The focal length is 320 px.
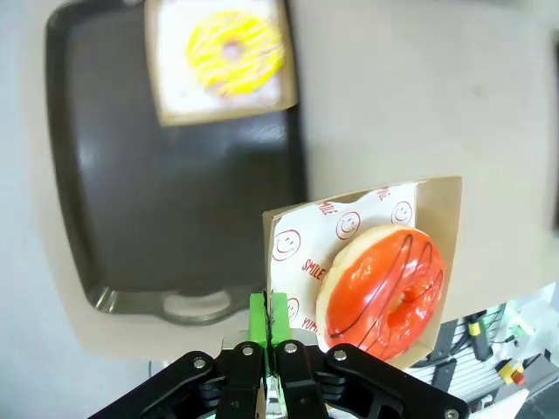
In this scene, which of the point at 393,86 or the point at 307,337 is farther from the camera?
the point at 393,86

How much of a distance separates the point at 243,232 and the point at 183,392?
0.921 feet

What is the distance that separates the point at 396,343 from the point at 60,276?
1.354ft

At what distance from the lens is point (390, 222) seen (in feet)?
0.591

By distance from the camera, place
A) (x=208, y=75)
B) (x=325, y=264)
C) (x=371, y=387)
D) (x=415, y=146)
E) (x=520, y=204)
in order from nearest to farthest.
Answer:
1. (x=371, y=387)
2. (x=325, y=264)
3. (x=208, y=75)
4. (x=415, y=146)
5. (x=520, y=204)

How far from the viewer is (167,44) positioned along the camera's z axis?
26.5cm

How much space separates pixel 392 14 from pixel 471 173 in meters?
0.234

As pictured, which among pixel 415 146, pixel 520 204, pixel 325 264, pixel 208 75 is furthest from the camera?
pixel 520 204

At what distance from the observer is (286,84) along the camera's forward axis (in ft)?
0.970

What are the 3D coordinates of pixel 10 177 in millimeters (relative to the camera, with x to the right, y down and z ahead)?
(-360, -48, 312)

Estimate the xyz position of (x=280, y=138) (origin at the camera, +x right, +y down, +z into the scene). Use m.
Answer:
(0.002, -0.081, 0.335)

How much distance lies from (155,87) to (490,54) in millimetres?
436

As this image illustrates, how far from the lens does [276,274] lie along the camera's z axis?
15.2cm

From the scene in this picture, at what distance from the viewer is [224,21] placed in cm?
26.4

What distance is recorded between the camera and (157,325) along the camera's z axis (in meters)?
0.383

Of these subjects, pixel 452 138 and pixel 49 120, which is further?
pixel 452 138

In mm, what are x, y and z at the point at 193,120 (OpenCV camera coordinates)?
(-82, -90, 289)

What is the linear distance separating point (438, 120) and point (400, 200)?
0.794ft

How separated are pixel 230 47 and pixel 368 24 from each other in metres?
0.168

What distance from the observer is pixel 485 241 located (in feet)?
1.343

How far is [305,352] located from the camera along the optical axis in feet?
0.312

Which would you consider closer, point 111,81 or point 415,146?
point 111,81

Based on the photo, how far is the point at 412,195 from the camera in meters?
0.182
